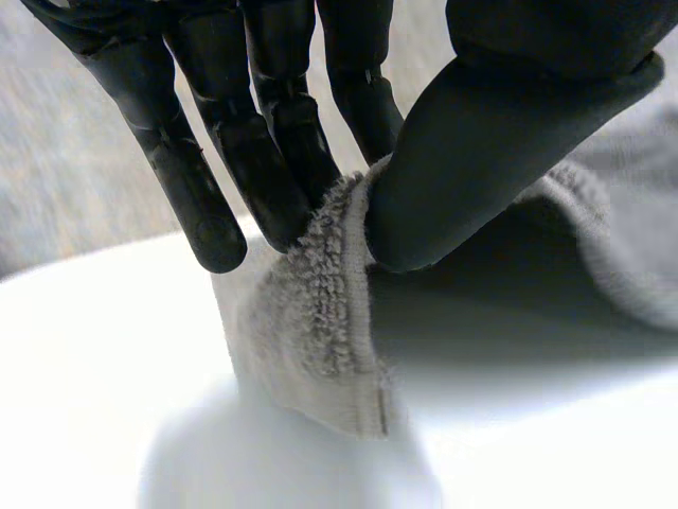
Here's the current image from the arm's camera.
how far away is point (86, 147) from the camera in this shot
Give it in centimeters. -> 52.0 centimeters
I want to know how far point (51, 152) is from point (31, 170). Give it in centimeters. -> 3.4 centimeters
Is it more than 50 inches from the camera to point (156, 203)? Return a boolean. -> false
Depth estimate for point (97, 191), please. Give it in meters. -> 0.534 meters
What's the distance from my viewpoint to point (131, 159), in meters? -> 0.534 meters
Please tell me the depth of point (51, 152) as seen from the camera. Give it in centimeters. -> 51.3 centimeters
